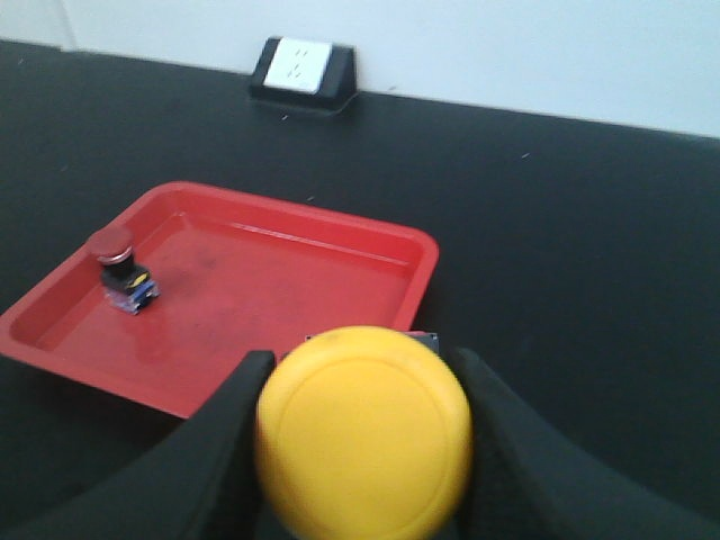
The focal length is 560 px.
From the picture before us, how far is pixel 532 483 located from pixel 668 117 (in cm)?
81.5

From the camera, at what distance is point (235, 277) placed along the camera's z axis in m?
0.550

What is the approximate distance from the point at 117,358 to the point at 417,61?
1.936ft

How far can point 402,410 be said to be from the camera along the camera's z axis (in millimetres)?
91

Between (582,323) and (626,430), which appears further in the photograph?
(582,323)

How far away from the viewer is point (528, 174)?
0.685 m

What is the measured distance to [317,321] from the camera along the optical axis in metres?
0.503

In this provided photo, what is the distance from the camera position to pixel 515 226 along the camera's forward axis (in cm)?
60.8

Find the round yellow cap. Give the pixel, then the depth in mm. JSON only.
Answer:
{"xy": [362, 432], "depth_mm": 87}

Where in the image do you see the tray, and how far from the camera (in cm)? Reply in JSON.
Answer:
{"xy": [416, 282], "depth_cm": 49.4}

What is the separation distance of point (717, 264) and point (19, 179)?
2.620 feet

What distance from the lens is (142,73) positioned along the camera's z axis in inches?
37.66

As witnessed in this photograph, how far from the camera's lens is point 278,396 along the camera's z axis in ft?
0.299

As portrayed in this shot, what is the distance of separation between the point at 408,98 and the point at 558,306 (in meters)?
0.460

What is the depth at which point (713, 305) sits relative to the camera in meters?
0.512

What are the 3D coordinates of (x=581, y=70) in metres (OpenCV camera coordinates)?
(0.297, -0.245, 0.754)

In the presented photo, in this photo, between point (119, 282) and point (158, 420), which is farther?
point (119, 282)

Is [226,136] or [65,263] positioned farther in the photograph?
[226,136]

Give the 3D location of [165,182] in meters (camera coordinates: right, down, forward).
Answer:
(-0.239, -0.086, 0.692)
